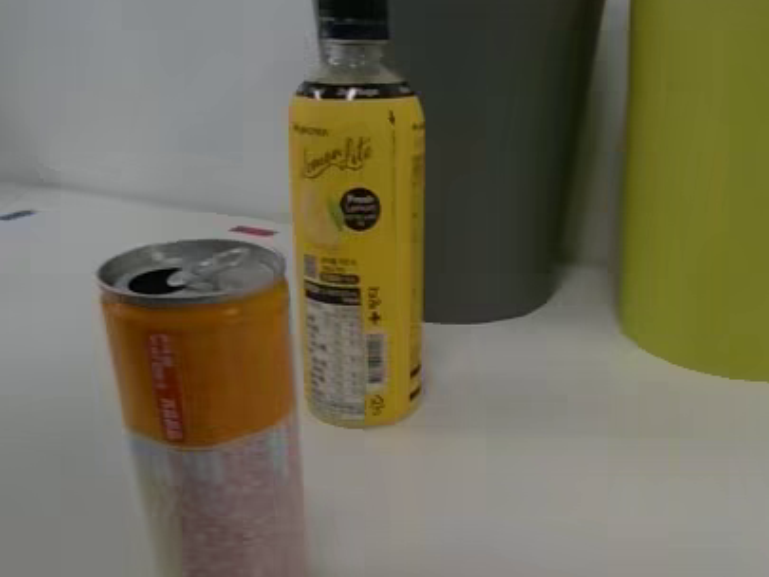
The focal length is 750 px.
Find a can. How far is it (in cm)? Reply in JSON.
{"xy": [206, 433], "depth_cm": 21.1}
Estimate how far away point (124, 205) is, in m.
0.771
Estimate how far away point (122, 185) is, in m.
0.792
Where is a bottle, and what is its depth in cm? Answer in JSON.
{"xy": [357, 226], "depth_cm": 33.9}
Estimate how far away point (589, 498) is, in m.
0.346
